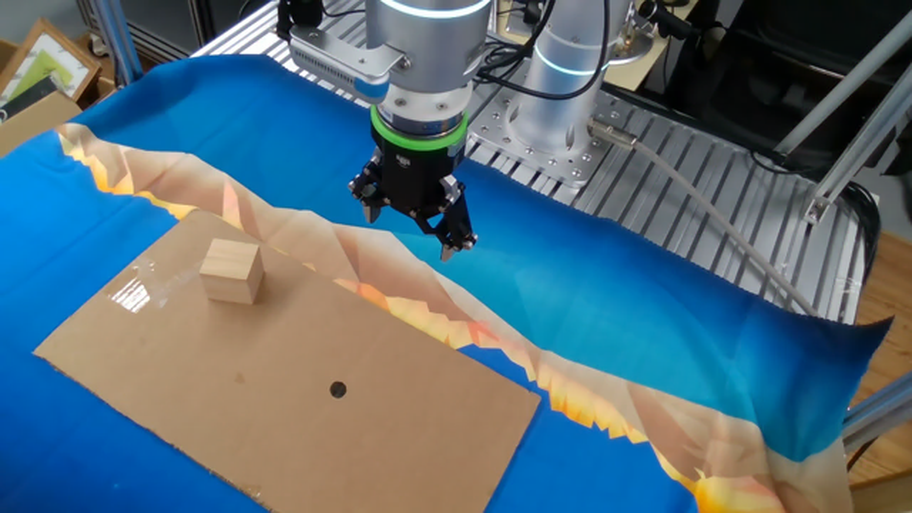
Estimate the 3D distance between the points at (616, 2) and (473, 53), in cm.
50.7
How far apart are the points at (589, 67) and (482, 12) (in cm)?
55.8
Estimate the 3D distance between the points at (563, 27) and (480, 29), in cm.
51.5
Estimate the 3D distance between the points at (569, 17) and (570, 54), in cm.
5.9
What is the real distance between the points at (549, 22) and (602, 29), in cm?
8.3
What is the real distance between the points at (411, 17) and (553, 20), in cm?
56.6
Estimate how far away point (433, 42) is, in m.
0.49
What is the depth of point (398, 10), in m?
0.48
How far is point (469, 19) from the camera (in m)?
0.48
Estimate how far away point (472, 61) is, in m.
0.52
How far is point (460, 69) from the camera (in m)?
0.52
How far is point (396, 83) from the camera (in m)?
0.52
